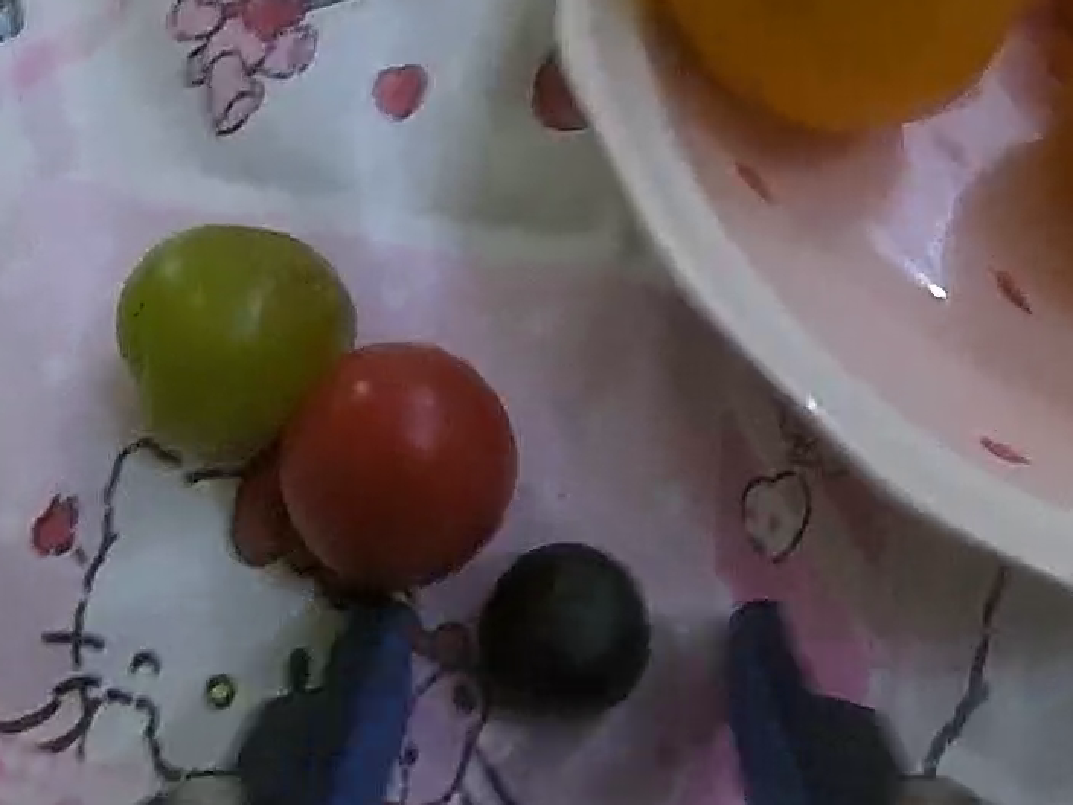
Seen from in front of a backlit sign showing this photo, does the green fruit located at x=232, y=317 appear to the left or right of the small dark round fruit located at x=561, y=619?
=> Left.
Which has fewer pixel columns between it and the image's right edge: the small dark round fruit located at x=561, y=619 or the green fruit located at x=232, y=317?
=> The small dark round fruit.
